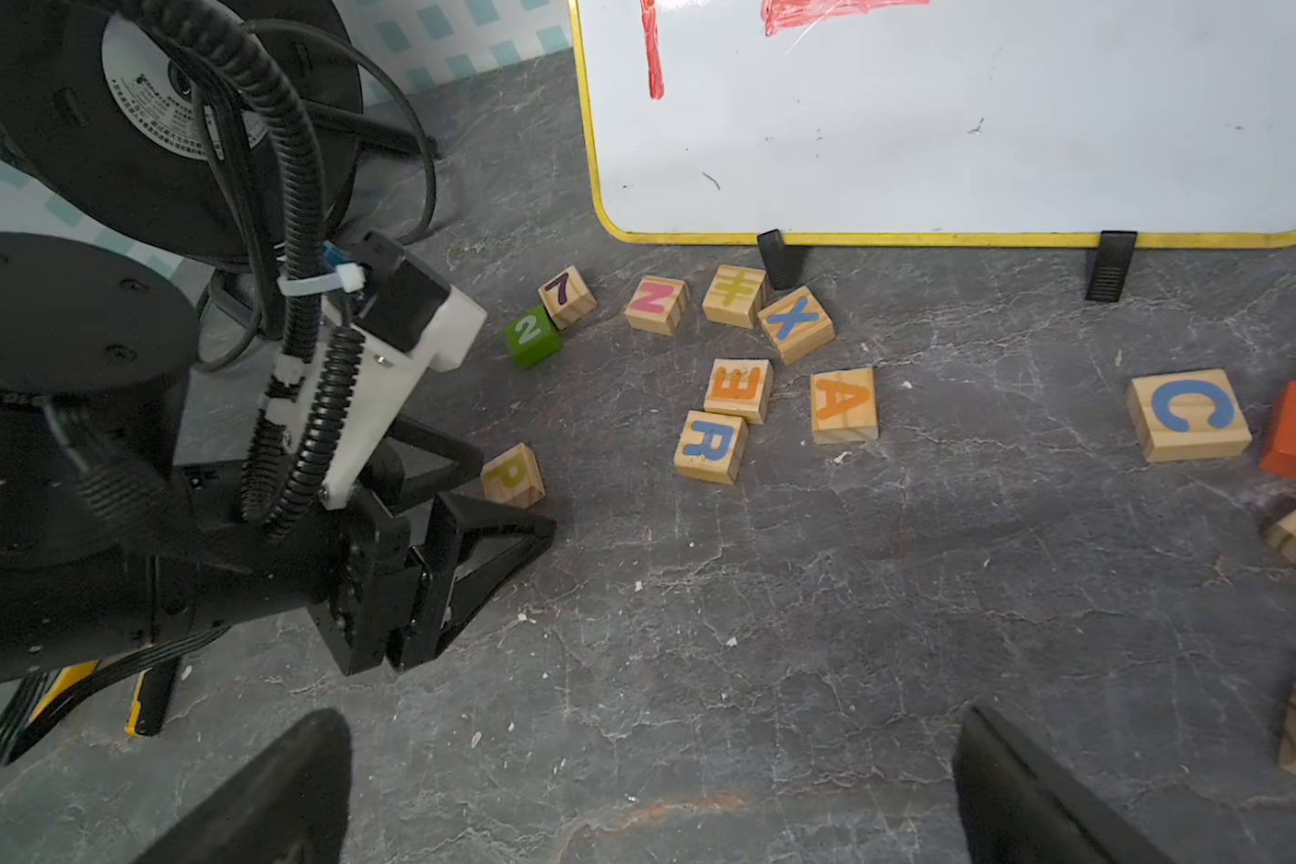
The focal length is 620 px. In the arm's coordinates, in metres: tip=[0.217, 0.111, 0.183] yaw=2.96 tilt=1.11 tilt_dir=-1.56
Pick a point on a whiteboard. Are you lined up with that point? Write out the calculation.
Whiteboard: pixel (953, 57)
Spot straight below the gripper: (825, 827)
Gap right in the picture ≈ 0.111 m
Gap up in the picture ≈ 0.266 m
Picture right, in the arm's axes = (cos(yaw), sin(yaw)) = (cos(2.96), sin(2.96)) = (-0.984, 0.181)
Picture up, in the arm's axes = (-sin(yaw), cos(yaw)) = (-0.181, -0.984)
Move = gap right * picture right + gap up * picture up = 0.111 * (-0.984, 0.181) + 0.266 * (-0.181, -0.984) = (-0.157, -0.242) m
New position = tip + move = (0.217, 0.111) + (-0.157, -0.242) = (0.060, -0.131) m
Length of the move = sqrt((-0.157)^2 + (-0.242)^2) = 0.288 m
Lined up (within 0.02 m)? 0.288 >= 0.02, so no
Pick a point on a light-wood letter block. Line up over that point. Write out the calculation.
Light-wood letter block: pixel (1186, 414)
Spot straight below the gripper: (825, 827)
Gap right in the picture ≈ 0.158 m
Gap up in the picture ≈ 0.123 m
Picture right, in the arm's axes = (cos(yaw), sin(yaw)) = (cos(2.96), sin(2.96)) = (-0.984, 0.181)
Picture up, in the arm's axes = (-sin(yaw), cos(yaw)) = (-0.181, -0.984)
Move = gap right * picture right + gap up * picture up = 0.158 * (-0.984, 0.181) + 0.123 * (-0.181, -0.984) = (-0.178, -0.092) m
New position = tip + move = (0.217, 0.111) + (-0.178, -0.092) = (0.039, 0.019) m
Length of the move = sqrt((-0.178)^2 + (-0.092)^2) = 0.200 m
Lined up to begin with (within 0.02 m)? 0.200 >= 0.02, so no
